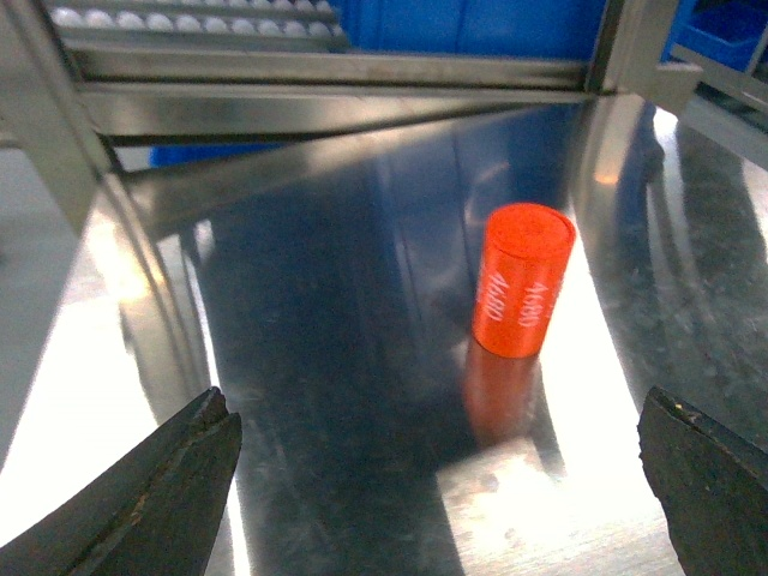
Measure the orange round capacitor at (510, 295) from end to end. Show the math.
True size ~ 9.2 cm
Opposite edges: (493, 353), (539, 205)
Apparent size = sqrt((539 - 493)**2 + (353 - 205)**2) = 155 px
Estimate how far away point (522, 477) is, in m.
0.24
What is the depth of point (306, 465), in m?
0.25
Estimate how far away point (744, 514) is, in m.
0.07
